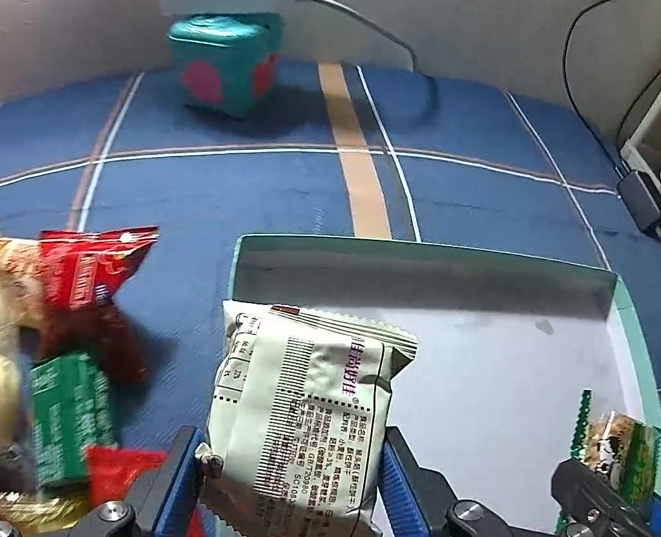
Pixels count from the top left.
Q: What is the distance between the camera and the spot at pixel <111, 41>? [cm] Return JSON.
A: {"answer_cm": 33.2}
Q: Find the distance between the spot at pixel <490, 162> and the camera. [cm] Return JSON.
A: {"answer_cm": 35.2}
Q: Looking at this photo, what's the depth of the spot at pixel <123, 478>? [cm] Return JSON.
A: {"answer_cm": 13.7}
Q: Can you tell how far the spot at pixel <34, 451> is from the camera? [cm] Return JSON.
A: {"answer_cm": 14.9}
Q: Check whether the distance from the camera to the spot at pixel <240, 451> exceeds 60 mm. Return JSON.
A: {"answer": true}
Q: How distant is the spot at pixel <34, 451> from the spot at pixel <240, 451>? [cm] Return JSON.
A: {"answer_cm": 14.9}
